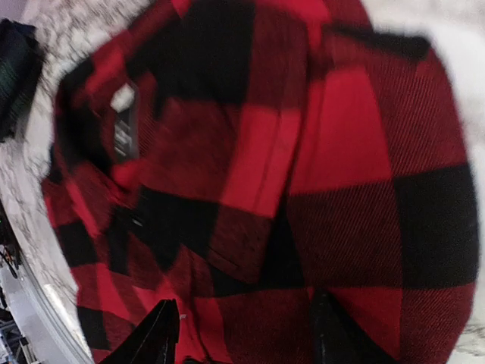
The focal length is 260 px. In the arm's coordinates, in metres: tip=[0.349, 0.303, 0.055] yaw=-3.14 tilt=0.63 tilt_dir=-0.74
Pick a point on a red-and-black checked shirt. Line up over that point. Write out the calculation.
Red-and-black checked shirt: pixel (300, 166)
Where the gripper would land: (254, 297)
Gap right in the image ≈ 0.017 m
Gap up in the image ≈ 0.056 m
Image right, in the arm's axes = (cos(yaw), sin(yaw)) = (cos(-3.14), sin(-3.14)) = (-1.000, -0.002)
Image up, in the arm's axes = (-sin(yaw), cos(yaw)) = (0.002, -1.000)
Move = gap right * image right + gap up * image up = 0.017 * (-1.000, -0.002) + 0.056 * (0.002, -1.000) = (-0.017, -0.056) m
New position = tip + move = (0.349, 0.303) + (-0.017, -0.056) = (0.332, 0.247) m
Distance to move = sqrt((-0.017)^2 + (-0.056)^2) = 0.059 m
Already lined up (within 0.02 m)? 0.059 >= 0.02, so no
